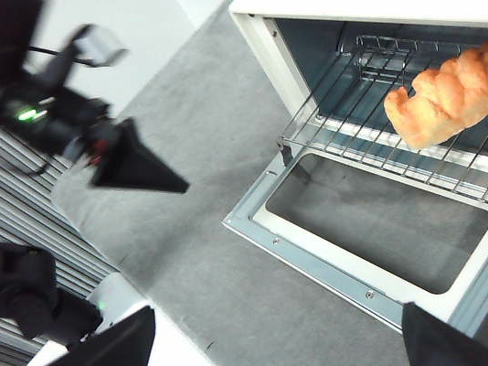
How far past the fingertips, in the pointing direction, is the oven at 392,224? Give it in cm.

The oven at 392,224 is 29.3 cm ahead.

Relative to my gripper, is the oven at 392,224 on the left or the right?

The answer is right.

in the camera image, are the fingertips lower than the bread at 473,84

Yes.

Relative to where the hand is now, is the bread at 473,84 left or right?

For the bread at 473,84, it's right.

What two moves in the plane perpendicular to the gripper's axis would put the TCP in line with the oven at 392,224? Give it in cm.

In gripper coordinates, pointing the fingers straight at the oven at 392,224 calls for a shift of 12.0 cm to the right and 8.9 cm down.

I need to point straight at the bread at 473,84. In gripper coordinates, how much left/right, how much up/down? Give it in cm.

It's 15.1 cm to the right and 5.3 cm up in the gripper's frame.

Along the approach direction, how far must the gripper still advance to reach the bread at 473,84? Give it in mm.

The bread at 473,84: 229 mm.

